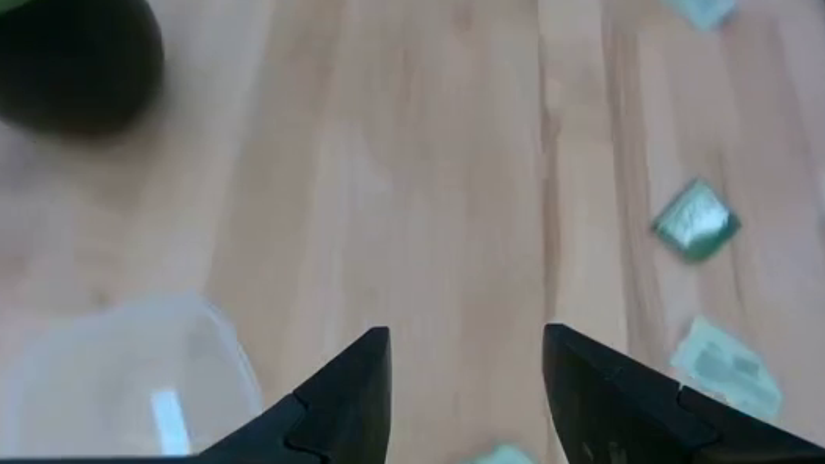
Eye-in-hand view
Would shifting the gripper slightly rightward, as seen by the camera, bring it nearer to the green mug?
no
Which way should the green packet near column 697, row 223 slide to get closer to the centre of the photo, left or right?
left
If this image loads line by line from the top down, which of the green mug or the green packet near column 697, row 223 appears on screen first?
the green mug
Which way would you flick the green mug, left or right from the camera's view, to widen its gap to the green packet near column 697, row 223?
left
